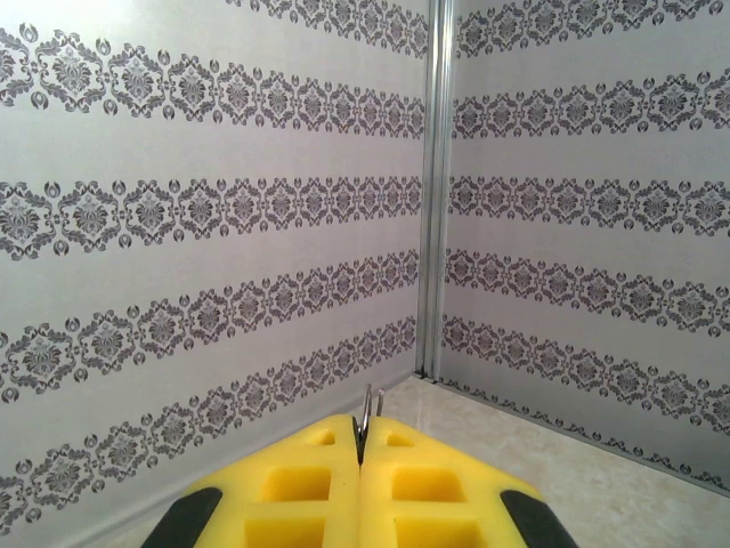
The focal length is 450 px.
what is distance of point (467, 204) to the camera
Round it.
approximately 32 inches
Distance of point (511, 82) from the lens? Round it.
approximately 28 inches
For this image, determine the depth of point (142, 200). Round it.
approximately 19 inches
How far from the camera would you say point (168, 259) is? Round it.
approximately 20 inches
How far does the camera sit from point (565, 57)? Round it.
approximately 26 inches
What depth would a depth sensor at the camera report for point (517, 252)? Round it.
approximately 30 inches
